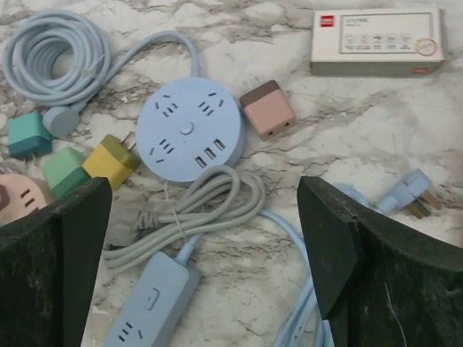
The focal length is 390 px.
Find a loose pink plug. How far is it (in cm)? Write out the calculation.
Position in the image: (267, 110)
Opposite edges: (255, 88), (280, 132)
Size in the image = √((280 − 255)² + (132 − 88)²) = 51 px
Actual size ≈ 4.9 cm
Depth = focal length × actual size ÷ size in the image = 390 × 4.9 ÷ 51 = 37.5 cm
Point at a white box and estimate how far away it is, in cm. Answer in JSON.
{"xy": [375, 42], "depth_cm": 34.9}
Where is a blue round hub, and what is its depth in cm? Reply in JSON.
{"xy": [189, 127], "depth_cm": 37.5}
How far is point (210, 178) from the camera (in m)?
0.358
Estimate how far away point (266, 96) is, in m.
0.369
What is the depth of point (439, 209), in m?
0.322
